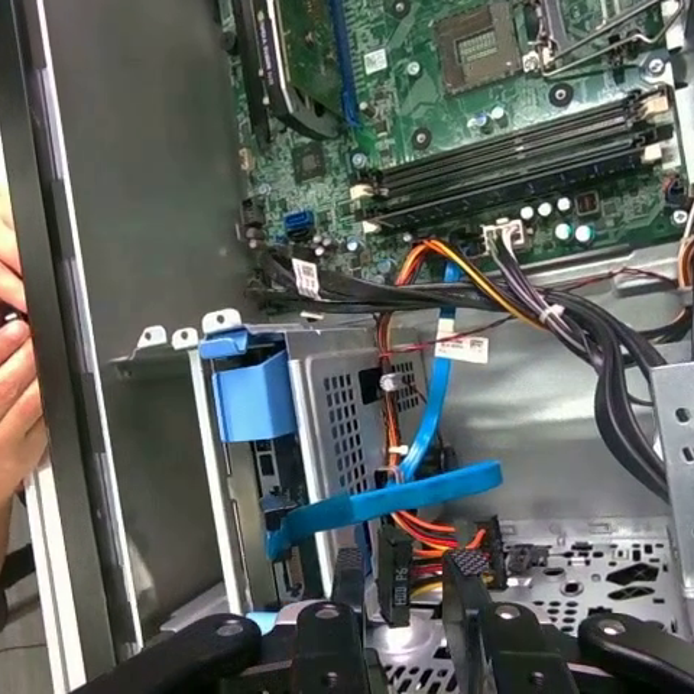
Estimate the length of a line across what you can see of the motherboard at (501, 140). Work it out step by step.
Actual span ~ 25.4 cm
Edges: (240, 140), (677, 140)
Apparent span = 677 - 240 = 437 px
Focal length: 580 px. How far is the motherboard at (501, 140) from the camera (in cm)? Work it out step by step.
Depth = focal length * actual span / apparent span = 580 * 25.4 / 437 = 33.7 cm
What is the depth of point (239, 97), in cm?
37.2
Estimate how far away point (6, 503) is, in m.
0.508
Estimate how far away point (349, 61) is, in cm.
33.5
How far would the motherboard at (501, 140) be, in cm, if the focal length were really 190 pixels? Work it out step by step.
Depth = focal length * actual span / apparent span = 190 * 25.4 / 437 = 11.0 cm
